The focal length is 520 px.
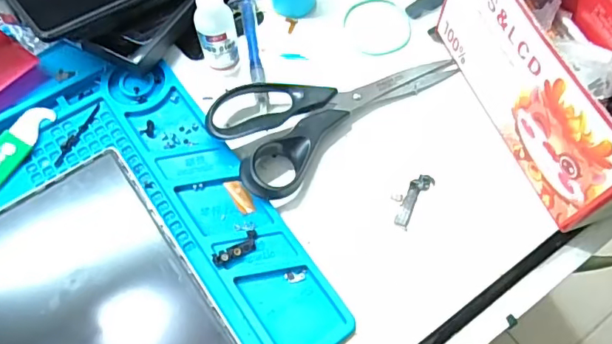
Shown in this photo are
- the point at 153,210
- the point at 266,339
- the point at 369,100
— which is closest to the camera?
the point at 266,339

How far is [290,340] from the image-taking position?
291 millimetres

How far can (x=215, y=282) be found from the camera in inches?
11.93

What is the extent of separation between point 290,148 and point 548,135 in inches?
6.04

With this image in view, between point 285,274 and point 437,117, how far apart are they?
6.98 inches

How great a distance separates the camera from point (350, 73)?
368mm

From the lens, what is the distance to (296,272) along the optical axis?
30.8 centimetres

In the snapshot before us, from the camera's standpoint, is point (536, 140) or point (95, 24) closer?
point (536, 140)

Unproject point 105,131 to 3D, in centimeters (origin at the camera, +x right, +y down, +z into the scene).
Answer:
(-13.7, -2.8, 35.2)

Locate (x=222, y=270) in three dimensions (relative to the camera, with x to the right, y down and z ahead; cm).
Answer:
(-4.9, 5.8, 30.4)

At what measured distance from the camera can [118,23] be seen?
34.7 centimetres

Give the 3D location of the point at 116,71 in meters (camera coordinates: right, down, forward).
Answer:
(-0.133, -0.070, 0.363)

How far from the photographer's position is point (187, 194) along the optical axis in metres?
0.329

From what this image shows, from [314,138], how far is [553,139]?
0.461 ft

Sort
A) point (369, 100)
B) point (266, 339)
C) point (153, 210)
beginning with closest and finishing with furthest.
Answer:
point (266, 339), point (153, 210), point (369, 100)

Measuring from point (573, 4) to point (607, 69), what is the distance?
0.084 m

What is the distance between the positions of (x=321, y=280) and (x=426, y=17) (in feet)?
0.717

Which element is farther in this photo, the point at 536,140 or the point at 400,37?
the point at 400,37

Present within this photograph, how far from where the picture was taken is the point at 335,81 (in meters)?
0.362

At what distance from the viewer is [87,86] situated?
0.362 meters

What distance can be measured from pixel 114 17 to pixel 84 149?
0.090m

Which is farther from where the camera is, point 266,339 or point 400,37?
point 400,37

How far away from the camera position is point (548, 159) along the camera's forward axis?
303 millimetres
